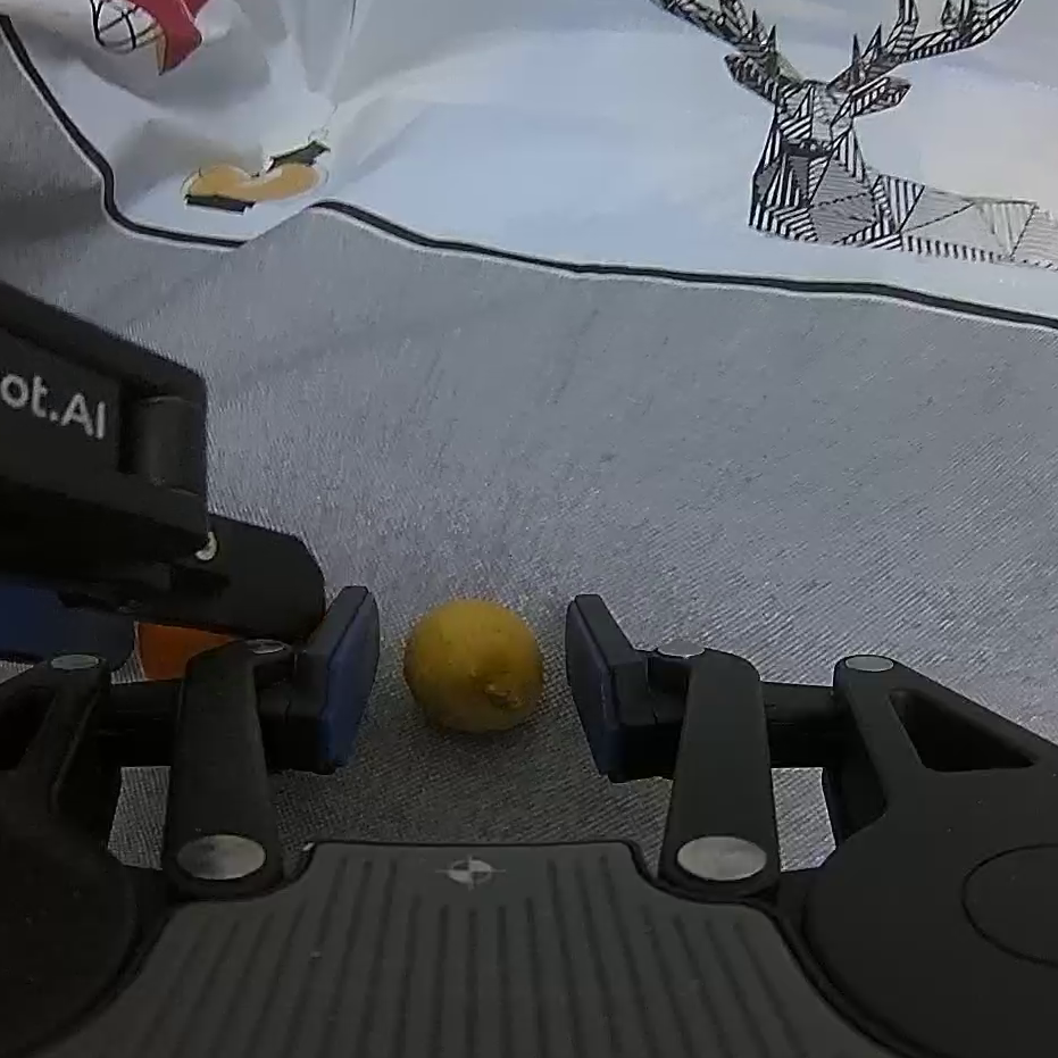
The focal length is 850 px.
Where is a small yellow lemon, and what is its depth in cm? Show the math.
Pixel: (475, 666)
Endpoints: (402, 668), (544, 668)
Apparent size = 544 − 402 = 142 px
Physical size ≈ 2.8 cm
Depth = focal length × physical size ÷ apparent size = 850 × 2.8 ÷ 142 = 16.8 cm
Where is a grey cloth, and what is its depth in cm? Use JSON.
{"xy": [824, 468], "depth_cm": 20.0}
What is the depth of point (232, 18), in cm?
32.9
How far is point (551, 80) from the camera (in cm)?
35.5
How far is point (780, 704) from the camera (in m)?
0.089
